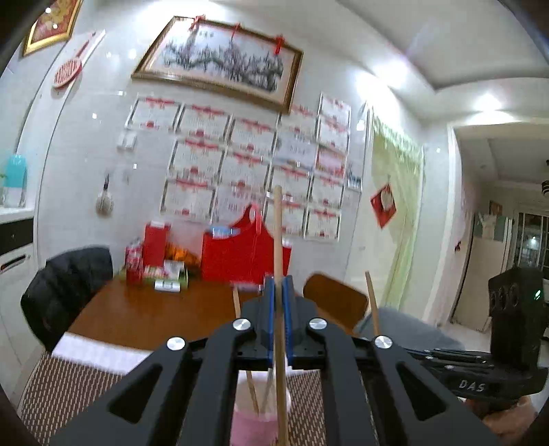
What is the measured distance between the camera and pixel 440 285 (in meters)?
1.61

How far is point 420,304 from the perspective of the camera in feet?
5.62

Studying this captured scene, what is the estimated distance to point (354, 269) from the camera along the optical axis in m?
1.61

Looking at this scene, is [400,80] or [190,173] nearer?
[190,173]

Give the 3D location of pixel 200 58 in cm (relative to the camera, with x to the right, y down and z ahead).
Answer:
(-42.9, -96.7, 84.5)

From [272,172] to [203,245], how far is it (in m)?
0.55

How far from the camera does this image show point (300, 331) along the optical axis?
80mm

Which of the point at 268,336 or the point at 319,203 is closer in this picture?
the point at 268,336

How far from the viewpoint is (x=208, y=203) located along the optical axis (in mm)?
1014

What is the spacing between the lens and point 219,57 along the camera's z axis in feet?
2.91

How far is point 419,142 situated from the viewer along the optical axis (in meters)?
1.78

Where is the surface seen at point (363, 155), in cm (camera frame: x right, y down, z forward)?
(64.8, -55.5, 140.8)

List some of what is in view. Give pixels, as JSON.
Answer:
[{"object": "pink cup", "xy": [256, 425]}, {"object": "black jacket", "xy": [65, 285]}]

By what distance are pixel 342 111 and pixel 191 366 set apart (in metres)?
1.60

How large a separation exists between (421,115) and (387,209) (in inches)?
50.85

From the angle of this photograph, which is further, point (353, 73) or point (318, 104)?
point (353, 73)

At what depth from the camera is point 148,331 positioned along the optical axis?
0.40 m

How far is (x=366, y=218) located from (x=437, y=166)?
1.16m
